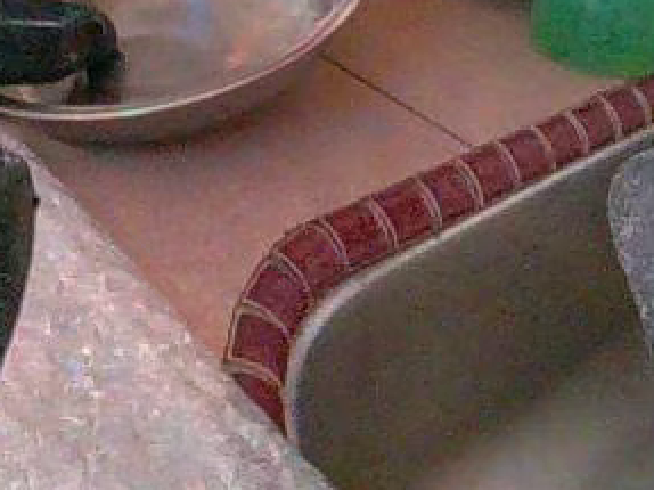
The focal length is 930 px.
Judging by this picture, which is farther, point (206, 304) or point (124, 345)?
point (206, 304)

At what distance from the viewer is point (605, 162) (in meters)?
0.34

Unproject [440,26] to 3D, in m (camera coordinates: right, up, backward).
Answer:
(0.048, 0.093, -0.385)

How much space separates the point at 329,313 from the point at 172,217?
5.5 cm

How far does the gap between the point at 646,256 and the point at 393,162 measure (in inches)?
8.39

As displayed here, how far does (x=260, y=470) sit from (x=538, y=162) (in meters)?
0.18

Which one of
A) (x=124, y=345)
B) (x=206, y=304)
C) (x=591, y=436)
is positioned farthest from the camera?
(x=591, y=436)

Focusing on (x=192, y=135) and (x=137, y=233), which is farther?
(x=192, y=135)

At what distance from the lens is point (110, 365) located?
202 mm

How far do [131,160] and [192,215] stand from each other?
0.04 meters

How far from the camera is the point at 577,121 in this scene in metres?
0.34

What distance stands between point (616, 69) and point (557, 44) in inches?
0.96

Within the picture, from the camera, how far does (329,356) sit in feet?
0.87

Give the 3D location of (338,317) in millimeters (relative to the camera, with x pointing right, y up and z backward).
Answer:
(3, -20, -268)

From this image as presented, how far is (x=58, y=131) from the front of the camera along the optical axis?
28.3 cm

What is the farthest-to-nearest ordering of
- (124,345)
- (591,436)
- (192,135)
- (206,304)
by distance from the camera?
(591,436) > (192,135) > (206,304) > (124,345)

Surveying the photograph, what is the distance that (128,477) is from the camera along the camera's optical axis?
0.588 ft

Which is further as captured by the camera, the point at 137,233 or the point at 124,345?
the point at 137,233

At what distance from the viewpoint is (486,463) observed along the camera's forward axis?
0.38 metres

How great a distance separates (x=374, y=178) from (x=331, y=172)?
1.4 centimetres

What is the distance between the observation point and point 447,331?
0.32 m

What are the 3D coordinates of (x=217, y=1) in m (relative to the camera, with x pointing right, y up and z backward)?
(-0.044, 0.099, -0.359)

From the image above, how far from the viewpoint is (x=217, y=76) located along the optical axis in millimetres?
329
